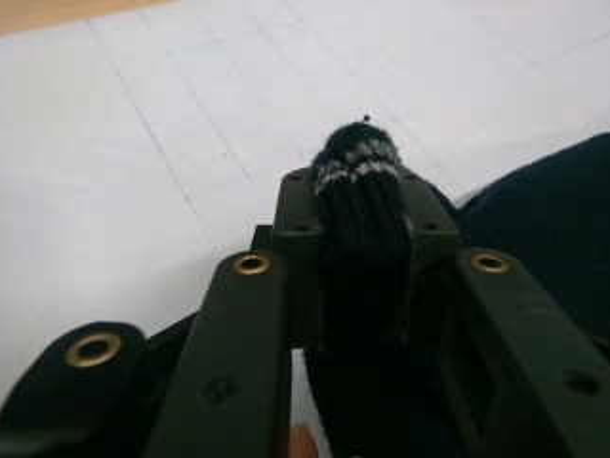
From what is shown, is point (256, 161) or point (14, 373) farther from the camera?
point (256, 161)

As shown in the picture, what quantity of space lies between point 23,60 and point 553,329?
11.02 inches

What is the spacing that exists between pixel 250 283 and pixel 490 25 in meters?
0.303

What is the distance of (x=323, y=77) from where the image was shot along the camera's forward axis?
244 millimetres

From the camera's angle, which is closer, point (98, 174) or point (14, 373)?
point (14, 373)

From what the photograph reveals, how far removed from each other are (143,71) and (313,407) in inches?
7.87

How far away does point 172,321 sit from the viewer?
0.161 m

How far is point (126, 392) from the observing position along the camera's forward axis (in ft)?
0.187

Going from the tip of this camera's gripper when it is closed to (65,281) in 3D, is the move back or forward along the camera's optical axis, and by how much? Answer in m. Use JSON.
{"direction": "forward", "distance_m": 0.059}

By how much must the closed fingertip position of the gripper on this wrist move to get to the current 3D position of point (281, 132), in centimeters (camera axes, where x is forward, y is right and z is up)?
(11.1, -2.3, 4.6)

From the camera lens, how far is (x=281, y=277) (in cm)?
7.5

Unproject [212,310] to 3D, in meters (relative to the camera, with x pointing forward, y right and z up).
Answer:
(0.067, -0.015, -0.013)

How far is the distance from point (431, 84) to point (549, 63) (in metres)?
0.095

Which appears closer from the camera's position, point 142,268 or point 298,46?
point 142,268

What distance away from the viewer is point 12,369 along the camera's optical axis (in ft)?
0.486

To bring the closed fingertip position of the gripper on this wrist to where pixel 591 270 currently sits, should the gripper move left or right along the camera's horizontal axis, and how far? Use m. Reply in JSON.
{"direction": "right", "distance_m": 0.117}

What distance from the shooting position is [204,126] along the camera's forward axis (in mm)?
217

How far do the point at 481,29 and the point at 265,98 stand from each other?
6.73 inches

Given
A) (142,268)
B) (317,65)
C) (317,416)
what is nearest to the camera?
(317,416)

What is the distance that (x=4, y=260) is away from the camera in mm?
170

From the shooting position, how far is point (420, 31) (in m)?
0.279

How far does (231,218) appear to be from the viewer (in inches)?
7.40

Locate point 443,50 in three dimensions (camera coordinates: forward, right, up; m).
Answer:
(0.269, 0.092, 0.118)

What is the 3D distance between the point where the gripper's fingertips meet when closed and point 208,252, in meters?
0.088

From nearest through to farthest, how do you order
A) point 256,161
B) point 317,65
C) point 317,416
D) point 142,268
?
point 317,416 < point 142,268 < point 256,161 < point 317,65

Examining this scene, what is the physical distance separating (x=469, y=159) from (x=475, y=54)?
9.8 cm

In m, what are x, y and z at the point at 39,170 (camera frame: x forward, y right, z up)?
(0.194, -0.121, 0.027)
